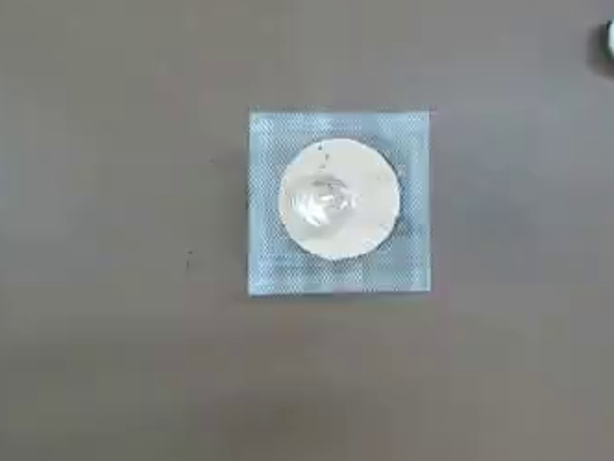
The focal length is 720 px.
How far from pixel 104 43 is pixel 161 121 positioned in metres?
0.084

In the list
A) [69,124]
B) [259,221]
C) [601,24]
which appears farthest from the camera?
[69,124]

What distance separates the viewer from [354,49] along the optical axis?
0.618m

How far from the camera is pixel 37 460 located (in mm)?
655

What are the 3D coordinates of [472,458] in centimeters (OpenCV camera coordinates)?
(14.4, 19.8, 61.1)

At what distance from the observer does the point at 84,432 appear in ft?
2.133

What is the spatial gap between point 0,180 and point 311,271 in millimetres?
318

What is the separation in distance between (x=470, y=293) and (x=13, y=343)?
1.311 ft

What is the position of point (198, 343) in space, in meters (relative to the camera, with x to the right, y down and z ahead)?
(-0.092, 0.098, 0.637)

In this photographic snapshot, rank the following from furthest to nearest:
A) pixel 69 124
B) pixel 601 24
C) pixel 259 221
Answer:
pixel 69 124, pixel 601 24, pixel 259 221

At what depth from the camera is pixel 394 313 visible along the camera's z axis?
617 millimetres

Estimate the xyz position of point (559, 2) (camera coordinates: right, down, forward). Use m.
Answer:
(0.218, -0.197, 0.595)

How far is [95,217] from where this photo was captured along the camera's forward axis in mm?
646

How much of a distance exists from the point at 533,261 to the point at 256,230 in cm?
25.1

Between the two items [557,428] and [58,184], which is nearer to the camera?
[557,428]

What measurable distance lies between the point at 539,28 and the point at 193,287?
0.374 meters

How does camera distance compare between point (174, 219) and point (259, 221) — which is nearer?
point (259, 221)

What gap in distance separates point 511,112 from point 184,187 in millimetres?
291

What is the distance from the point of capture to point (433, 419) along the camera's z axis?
61.4 cm

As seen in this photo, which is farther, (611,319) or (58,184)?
(58,184)

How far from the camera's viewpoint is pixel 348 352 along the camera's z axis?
62.2 cm

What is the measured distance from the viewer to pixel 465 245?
60.9cm

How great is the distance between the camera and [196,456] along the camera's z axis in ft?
2.096
